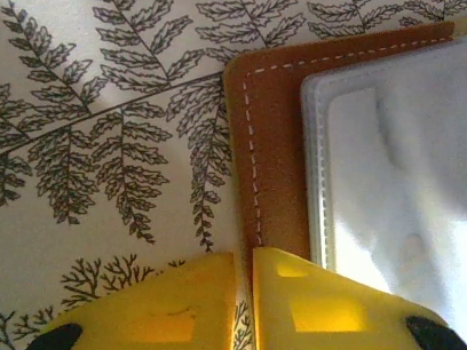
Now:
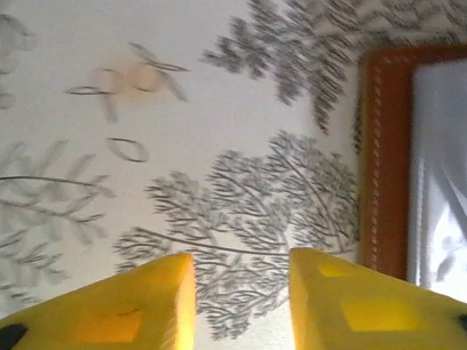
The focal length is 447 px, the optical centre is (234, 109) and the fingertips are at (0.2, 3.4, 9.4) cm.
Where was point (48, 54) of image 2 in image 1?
out of view
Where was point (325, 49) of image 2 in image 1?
[119, 128]
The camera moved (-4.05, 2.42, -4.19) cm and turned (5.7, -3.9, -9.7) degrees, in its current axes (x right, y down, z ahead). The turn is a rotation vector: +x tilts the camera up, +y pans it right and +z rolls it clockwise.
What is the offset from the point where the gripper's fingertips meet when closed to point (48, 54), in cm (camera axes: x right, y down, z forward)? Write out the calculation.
In image 1: out of view, so can't triangulate
Depth ≈ 9.6 cm
Right of the camera = (x - centre x) * depth / focal length = (48 - 234) * 9.6 / 447 = -4.0 cm
Down from the camera = (y - centre y) * depth / focal length = (54 - 109) * 9.6 / 447 = -1.2 cm
Offset = (right, down, depth) - fingertips = (-4.0, -1.2, 9.6) - (0.2, 3.4, 9.4) = (-4.2, -4.6, 0.2) cm
Is that point where the fingertips would close? no
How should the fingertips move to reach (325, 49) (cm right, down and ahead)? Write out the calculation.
In image 1: (119, 128)
Lens distortion: small
Without the rotation = (119, 128) rotated by (-5.7, 3.9, 9.7) degrees = (145, 155)
Shift in x = 145 - 325 = -180 px
Pixels from centre = 145 - 234 = -89 px
Depth = (focal length * move right - pixels from centre * move ahead) / shift = (447 * (-4.05) - (-89) * (-4.19)) / (-180) = (-1810.35 - 372.91) / (-180) = -2183.26 / (-180) = 12.1 cm
Right of the camera = (x - centre x) * depth / focal length = (325 - 234) * 12.1 / 447 = 2.5 cm
Down from the camera = (y - centre y) * depth / focal length = (49 - 109) * 12.1 / 447 = -1.6 cm
Offset = (right, down, depth) - fingertips = (2.5, -1.6, 12.1) - (0.2, 3.4, 9.4) = (2.3, -5.0, 2.7) cm
Is that point where the fingertips would close? no
